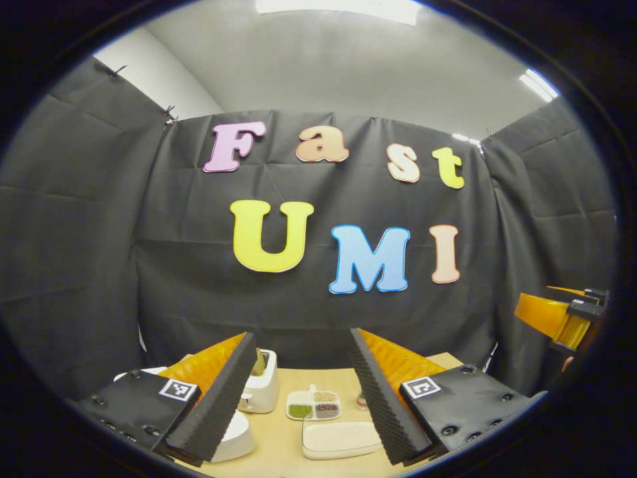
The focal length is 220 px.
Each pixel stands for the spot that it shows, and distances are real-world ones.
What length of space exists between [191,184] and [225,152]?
214 millimetres

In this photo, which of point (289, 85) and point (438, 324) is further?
point (289, 85)

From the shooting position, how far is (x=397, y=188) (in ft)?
2.660

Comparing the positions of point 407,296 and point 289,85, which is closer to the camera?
point 407,296

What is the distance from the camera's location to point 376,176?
80.7cm

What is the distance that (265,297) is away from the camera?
730mm

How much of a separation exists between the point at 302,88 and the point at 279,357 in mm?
2767

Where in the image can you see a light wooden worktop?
(278, 431)

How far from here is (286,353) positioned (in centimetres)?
72.1

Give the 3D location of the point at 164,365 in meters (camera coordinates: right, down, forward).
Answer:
(-0.717, 0.689, 0.629)

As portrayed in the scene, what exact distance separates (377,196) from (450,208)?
369 mm

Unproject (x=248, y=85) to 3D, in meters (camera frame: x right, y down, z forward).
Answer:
(-0.736, -1.997, 1.711)

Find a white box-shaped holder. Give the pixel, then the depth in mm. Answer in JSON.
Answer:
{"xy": [263, 388], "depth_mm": 374}

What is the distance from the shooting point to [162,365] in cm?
62.7

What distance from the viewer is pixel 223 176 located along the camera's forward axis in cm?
75.9

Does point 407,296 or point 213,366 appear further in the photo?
point 407,296

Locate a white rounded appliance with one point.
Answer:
(235, 438)

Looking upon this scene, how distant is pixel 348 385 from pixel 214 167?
1080 mm

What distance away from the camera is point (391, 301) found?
76.7 cm

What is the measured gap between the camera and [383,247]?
2.553 feet
